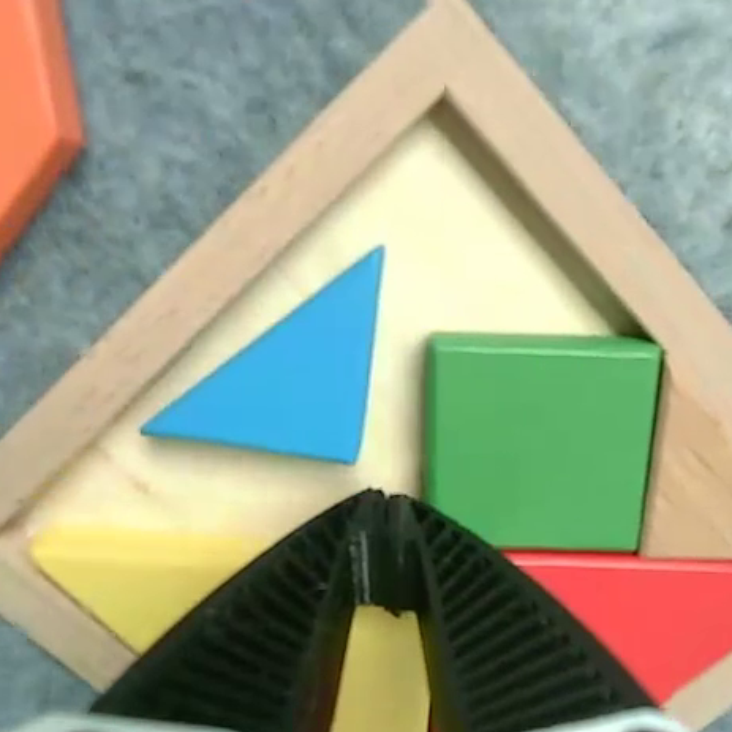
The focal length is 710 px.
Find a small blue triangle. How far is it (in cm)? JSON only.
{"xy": [290, 394], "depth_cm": 11.1}
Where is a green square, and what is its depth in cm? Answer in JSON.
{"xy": [539, 422], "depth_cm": 11.0}
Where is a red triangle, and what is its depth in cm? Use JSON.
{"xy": [669, 617], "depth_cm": 12.1}
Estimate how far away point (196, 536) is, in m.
0.12
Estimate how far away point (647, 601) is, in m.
0.12
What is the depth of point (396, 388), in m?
0.12
